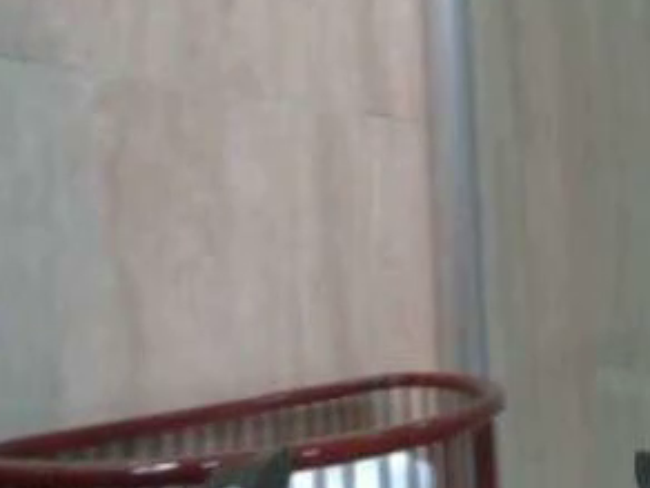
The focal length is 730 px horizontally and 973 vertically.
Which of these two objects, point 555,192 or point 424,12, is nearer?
point 555,192

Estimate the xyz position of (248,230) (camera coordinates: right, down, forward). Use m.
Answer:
(-0.065, -0.009, 0.651)

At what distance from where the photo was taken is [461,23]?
0.797 m

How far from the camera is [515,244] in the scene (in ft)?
2.495

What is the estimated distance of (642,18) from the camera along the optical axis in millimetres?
646

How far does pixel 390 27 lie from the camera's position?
77.9 centimetres

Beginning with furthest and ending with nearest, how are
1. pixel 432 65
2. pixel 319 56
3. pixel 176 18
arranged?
pixel 432 65 → pixel 319 56 → pixel 176 18

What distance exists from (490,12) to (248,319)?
0.372 m

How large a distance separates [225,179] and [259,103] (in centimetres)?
6.5

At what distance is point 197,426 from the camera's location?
59.5 cm

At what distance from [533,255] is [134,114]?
0.404 meters

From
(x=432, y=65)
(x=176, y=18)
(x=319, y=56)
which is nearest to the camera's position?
(x=176, y=18)

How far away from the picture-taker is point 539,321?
73.7 cm

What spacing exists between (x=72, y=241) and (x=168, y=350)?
9.6cm

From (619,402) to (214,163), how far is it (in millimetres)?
410

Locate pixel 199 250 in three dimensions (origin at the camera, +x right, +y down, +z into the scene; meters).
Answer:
(-0.101, 0.004, 0.621)

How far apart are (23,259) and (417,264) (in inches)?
15.36

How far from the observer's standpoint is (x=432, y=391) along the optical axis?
687 millimetres

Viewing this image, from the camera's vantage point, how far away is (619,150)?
0.666 metres

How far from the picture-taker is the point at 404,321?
76.2 centimetres

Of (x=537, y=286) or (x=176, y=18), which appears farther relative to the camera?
(x=537, y=286)

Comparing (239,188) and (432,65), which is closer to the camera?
(239,188)

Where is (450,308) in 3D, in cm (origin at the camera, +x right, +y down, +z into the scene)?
(13.8, 5.3, 78.2)
